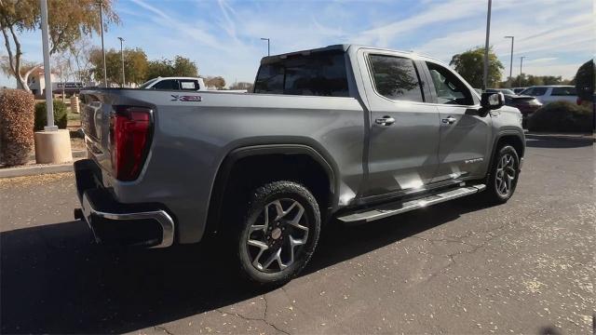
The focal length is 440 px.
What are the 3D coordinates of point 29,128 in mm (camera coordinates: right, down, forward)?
(-4706, -677, 7730)

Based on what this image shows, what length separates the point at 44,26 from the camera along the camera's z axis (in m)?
8.36

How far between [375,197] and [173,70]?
55018mm

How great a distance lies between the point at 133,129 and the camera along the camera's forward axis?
8.78ft

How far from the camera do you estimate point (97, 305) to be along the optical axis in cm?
308

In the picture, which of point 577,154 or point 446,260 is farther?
point 577,154

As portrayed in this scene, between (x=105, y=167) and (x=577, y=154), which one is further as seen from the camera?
(x=577, y=154)

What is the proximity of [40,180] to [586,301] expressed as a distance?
7.40 m

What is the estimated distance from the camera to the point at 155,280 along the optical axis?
349cm

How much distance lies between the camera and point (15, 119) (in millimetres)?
7480

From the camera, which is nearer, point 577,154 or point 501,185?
point 501,185

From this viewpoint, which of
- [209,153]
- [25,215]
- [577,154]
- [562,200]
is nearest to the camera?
[209,153]

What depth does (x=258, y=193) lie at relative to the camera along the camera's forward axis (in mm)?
3146

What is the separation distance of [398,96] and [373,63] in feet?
1.30

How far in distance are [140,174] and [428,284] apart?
2.33 meters

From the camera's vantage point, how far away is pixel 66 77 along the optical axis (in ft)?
202

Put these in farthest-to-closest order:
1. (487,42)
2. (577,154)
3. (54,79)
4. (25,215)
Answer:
(54,79)
(487,42)
(577,154)
(25,215)

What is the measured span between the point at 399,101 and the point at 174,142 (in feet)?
7.42

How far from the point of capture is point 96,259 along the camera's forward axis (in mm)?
3873

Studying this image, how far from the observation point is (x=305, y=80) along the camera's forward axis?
434cm

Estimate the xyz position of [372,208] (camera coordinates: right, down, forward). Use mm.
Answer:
(681, 376, 4008)

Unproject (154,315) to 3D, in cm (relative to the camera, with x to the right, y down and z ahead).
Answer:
(-97, 100, 297)

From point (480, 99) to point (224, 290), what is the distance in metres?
3.75
